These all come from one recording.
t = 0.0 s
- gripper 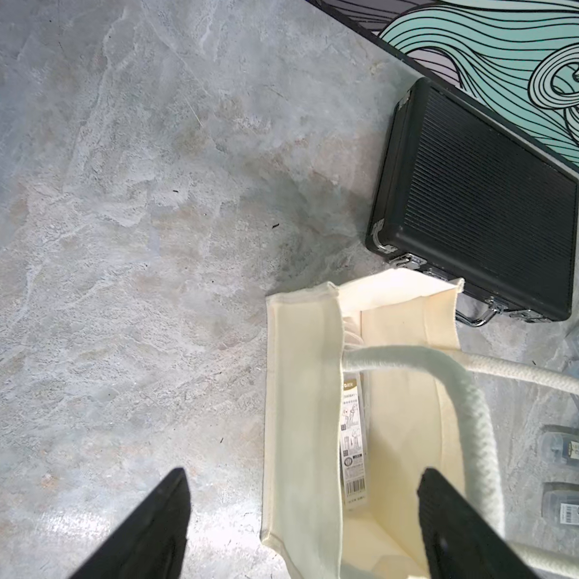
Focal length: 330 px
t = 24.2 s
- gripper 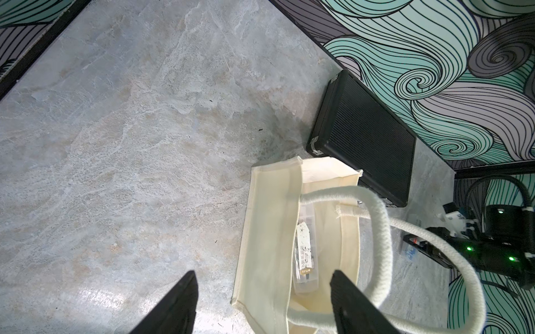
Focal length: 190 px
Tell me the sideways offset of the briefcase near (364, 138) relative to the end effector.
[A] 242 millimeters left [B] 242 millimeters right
B

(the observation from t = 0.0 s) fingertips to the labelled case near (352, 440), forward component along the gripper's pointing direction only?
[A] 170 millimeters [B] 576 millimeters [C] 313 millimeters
A

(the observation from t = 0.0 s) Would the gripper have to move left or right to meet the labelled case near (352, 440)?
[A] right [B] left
A

